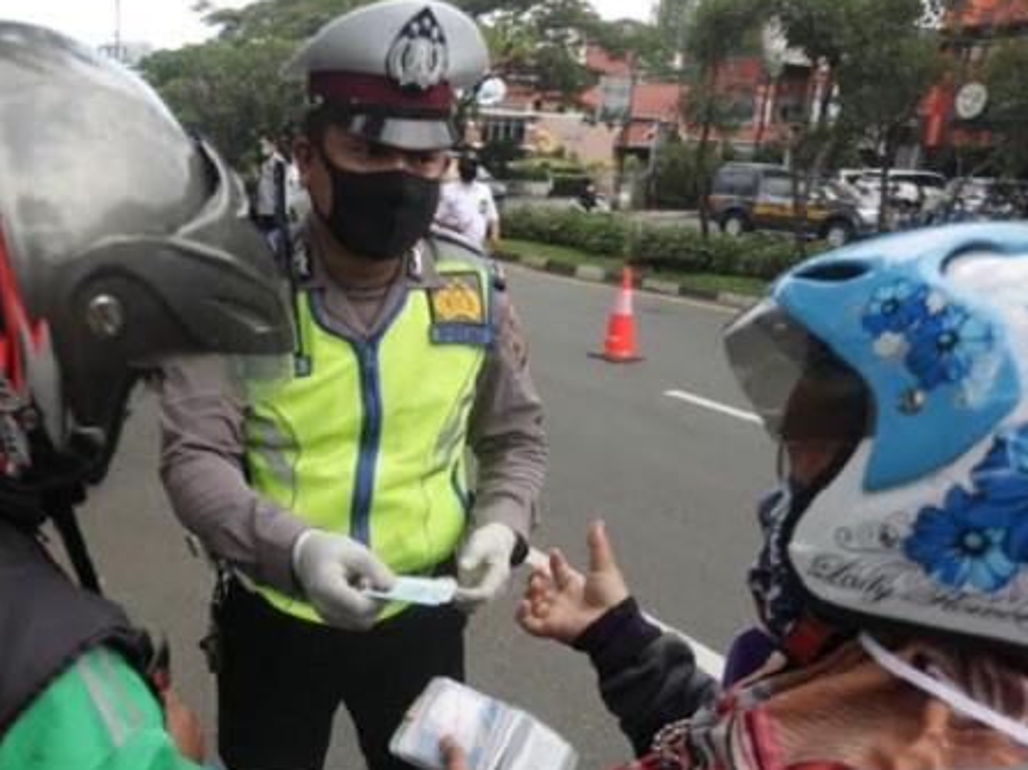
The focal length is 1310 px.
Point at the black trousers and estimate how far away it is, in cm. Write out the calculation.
Pixel: (323, 679)
Edges: (217, 693), (465, 674)
Span in the image = √((465 - 217)² + (693 - 674)²) = 249 px
Real span ≈ 32.6 cm
Distance from the camera = focal length × real span / span in the image = 1310 × 32.6 / 249 = 171.5 cm
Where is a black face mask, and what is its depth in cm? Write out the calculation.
Pixel: (380, 210)
Edges: (332, 208), (433, 212)
Span in the image = √((433 - 332)² + (212 - 208)²) = 101 px
Real span ≈ 12.3 cm
Distance from the camera = focal length × real span / span in the image = 1310 × 12.3 / 101 = 159.5 cm
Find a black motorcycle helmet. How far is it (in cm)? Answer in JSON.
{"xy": [17, 247], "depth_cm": 89.7}
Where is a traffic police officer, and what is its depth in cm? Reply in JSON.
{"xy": [362, 419], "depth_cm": 157.5}
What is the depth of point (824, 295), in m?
0.951
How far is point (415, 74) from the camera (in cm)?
154.5
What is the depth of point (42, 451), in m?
0.957
